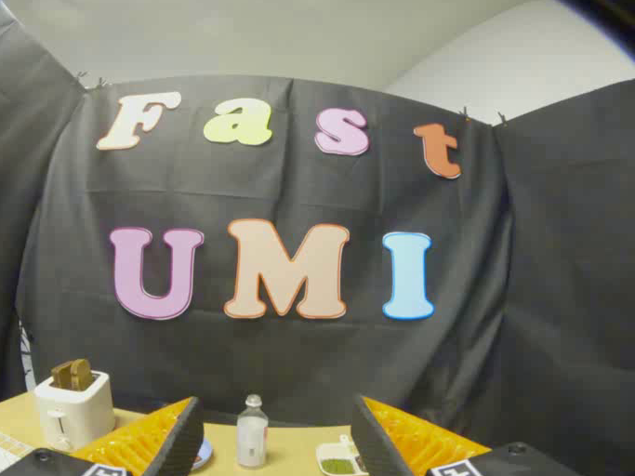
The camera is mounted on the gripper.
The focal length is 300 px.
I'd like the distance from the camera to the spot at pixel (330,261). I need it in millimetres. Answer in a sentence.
Along the camera's viewing axis, the spot at pixel (330,261) is 893mm out.
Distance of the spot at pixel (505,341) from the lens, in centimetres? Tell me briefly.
The depth of the spot at pixel (505,341) is 90.1cm.
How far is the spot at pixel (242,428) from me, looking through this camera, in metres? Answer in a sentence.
The spot at pixel (242,428) appears at a camera distance of 0.444m.
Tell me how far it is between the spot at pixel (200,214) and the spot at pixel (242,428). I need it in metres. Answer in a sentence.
Measured in 3D, the distance from the spot at pixel (200,214) to the spot at pixel (242,428) is 0.682m.
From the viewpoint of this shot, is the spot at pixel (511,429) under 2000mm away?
yes
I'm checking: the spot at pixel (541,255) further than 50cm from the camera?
yes
